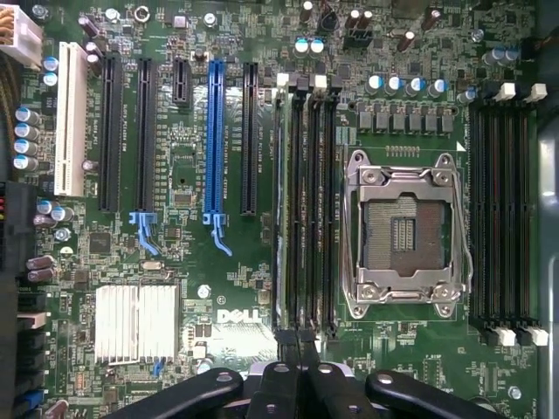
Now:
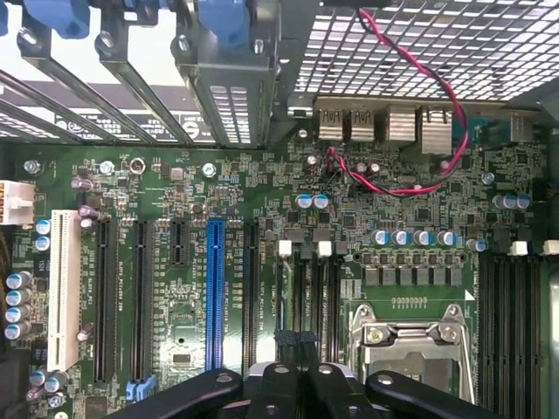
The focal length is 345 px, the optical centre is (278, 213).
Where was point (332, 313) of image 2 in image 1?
[328, 159]
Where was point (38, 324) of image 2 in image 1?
[45, 162]
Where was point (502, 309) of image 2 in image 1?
[492, 157]
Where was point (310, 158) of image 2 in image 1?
[307, 3]
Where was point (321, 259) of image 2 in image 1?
[317, 101]
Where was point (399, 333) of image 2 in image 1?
[393, 175]
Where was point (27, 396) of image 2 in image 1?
[34, 220]
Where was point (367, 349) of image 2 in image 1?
[361, 188]
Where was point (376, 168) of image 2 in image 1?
[370, 17]
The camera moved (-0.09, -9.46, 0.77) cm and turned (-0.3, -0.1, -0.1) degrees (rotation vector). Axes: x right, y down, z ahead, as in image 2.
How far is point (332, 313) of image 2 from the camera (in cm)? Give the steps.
Same point in image 1: (328, 159)
Lens distortion: small
Corrected for the turn = (328, 159) rotated by (0.3, 0.1, 0.1) degrees = (329, 157)
Parallax in y = 157 − 313 = -156 px
Pixels from centre = 157 − 213 = -56 px
Depth = (focal length × move down − pixels from centre × move ahead) ÷ parallax = (345 × (-9.46) − (-56) × 0.77) ÷ (-156) = (-3263.7 − (-43.12)) ÷ (-156) = -3220.58 ÷ (-156) = 20.6 cm
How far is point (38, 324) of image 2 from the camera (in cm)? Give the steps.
Same point in image 1: (45, 162)
Lens distortion: small
Corrected for the turn = (45, 162) rotated by (0.3, 0.1, 0.1) degrees = (46, 160)
Parallax in y = 160 − 324 = -164 px
Pixels from centre = 160 − 213 = -53 px
Depth = (focal length × move down − pixels from centre × move ahead) ÷ parallax = (345 × (-9.46) − (-53) × 0.77) ÷ (-164) = (-3263.7 − (-40.81)) ÷ (-164) = -3222.89 ÷ (-164) = 19.7 cm
